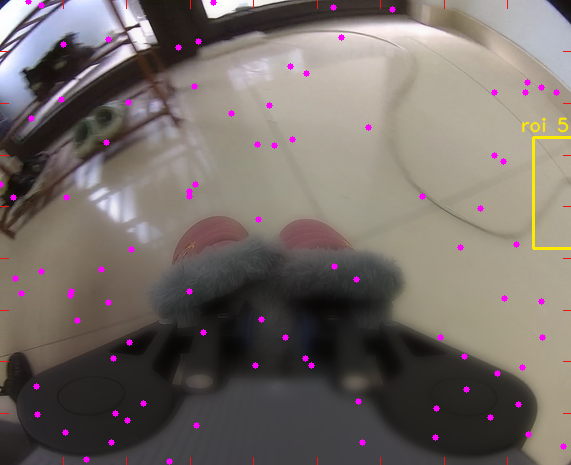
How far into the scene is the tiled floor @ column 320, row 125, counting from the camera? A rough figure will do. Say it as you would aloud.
Eighteen inches.

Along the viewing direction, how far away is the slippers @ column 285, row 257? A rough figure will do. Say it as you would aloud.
Four inches.

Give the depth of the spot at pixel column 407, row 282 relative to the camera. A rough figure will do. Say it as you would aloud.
Twelve inches.

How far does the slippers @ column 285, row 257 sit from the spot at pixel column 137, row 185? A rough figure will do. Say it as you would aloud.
Eighteen inches.

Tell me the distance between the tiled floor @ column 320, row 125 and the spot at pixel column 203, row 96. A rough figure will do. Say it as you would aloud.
Thirteen inches.

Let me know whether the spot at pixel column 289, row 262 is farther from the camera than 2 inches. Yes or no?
Yes.

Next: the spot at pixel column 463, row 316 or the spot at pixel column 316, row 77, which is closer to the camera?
The spot at pixel column 463, row 316.

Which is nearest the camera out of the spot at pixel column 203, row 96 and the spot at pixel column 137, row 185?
The spot at pixel column 137, row 185.

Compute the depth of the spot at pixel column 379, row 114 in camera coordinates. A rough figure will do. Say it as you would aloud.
Seventeen inches.

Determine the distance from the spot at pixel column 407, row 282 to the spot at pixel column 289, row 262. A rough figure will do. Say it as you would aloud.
Ten inches.

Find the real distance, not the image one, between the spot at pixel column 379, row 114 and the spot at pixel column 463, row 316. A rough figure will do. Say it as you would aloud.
Fifteen inches.

